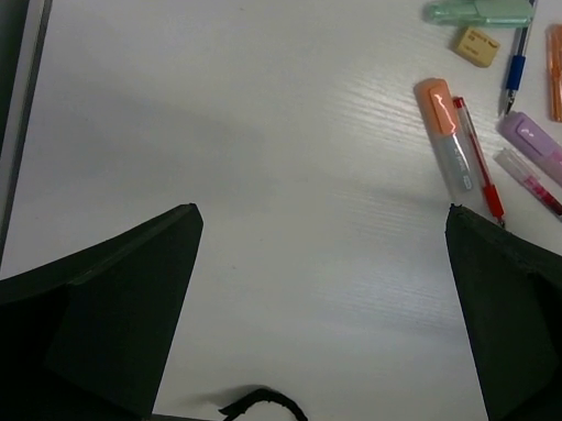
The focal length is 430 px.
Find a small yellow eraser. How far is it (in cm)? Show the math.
Position in the image: (477, 45)
Edge pixels: (461, 37), (494, 58)
Apparent span = √((494 - 461)² + (58 - 37)²) = 39 px
Physical span ≈ 3.3 cm
Distance = focal length · physical span / apparent span = 430 · 3.3 / 39 = 36.4 cm
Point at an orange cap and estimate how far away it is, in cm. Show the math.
Position in the image: (433, 93)
Edge pixels: (428, 79), (446, 134)
Apparent span = √((446 - 428)² + (134 - 79)²) = 58 px
Physical span ≈ 4.8 cm
Distance = focal length · physical span / apparent span = 430 · 4.8 / 58 = 35.6 cm
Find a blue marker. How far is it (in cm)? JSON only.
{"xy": [514, 78], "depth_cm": 36.4}
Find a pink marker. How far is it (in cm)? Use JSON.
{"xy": [514, 165], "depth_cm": 38.4}
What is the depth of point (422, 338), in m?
0.40
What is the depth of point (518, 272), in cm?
8.9
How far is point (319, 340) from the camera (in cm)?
38.0
